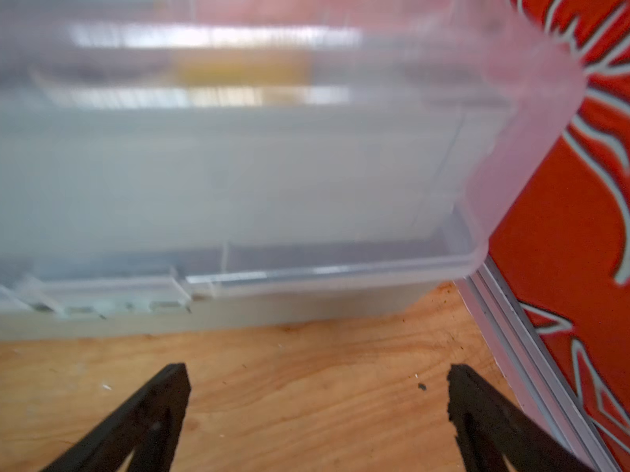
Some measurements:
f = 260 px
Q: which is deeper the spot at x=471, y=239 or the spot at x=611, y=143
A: The spot at x=611, y=143 is deeper.
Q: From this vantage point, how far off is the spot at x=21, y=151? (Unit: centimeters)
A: Roughly 10.1 centimetres from the viewpoint.
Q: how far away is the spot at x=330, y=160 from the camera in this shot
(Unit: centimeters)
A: Depth: 12.2 centimetres.
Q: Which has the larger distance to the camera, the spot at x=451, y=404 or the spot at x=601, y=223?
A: The more distant is the spot at x=601, y=223.
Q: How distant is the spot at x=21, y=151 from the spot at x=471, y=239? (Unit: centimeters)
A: I get 21.4 centimetres.
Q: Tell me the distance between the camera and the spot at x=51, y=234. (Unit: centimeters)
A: Looks like 13.3 centimetres.
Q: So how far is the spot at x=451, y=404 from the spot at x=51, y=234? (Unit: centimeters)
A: About 19.1 centimetres.
